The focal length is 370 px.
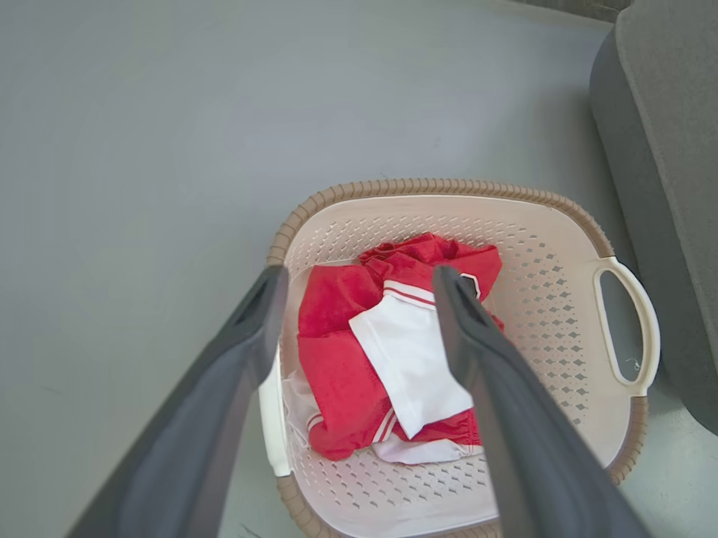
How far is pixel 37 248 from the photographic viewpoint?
0.283 meters

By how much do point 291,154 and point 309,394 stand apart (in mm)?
239

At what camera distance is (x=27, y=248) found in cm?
28.1

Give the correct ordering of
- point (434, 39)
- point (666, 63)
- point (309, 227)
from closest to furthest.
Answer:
point (309, 227)
point (666, 63)
point (434, 39)

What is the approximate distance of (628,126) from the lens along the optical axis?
16.60 inches

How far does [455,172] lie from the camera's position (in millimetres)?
445

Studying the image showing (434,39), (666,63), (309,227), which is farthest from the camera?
(434,39)

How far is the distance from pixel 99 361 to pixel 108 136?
20.1 centimetres

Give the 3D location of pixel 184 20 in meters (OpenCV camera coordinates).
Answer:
(-0.184, -0.262, 0.360)

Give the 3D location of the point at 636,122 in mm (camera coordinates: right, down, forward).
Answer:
(318, -167, 409)

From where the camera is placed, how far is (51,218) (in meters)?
0.291

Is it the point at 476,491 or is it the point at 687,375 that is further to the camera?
the point at 687,375

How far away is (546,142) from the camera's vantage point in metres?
0.509

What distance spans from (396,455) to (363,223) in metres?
0.195

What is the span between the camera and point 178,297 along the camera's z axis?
0.315 metres

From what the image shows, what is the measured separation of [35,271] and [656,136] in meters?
0.617

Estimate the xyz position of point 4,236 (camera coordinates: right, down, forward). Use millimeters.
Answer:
(-290, -26, 276)

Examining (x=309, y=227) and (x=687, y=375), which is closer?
(x=309, y=227)

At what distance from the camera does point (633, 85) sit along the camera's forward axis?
0.404 m

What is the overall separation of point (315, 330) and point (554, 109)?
48.9 centimetres

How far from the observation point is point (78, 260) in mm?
293

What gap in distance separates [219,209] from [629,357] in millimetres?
504
